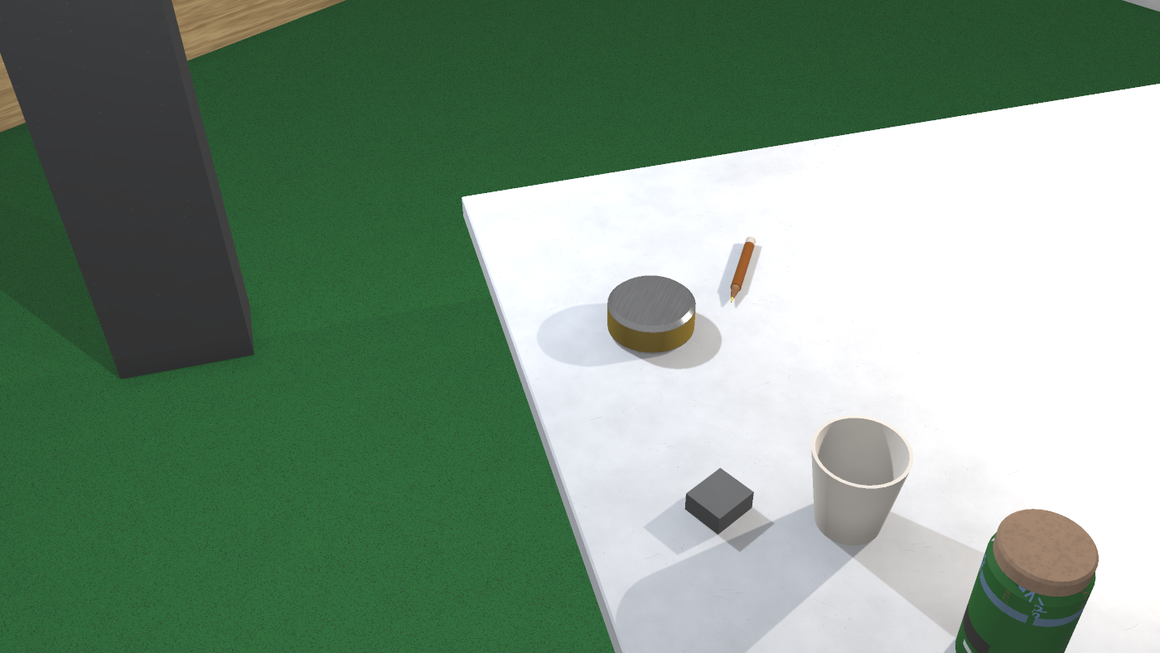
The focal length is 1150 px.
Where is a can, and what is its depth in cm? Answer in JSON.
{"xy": [651, 314], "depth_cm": 109.0}
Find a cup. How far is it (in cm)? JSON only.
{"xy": [860, 463], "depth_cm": 93.9}
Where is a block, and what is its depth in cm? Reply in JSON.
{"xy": [719, 500], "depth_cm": 93.3}
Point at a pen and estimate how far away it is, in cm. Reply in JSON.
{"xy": [742, 266], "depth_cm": 118.5}
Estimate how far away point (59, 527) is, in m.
1.87
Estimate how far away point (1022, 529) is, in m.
0.76
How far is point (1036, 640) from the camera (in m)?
0.77
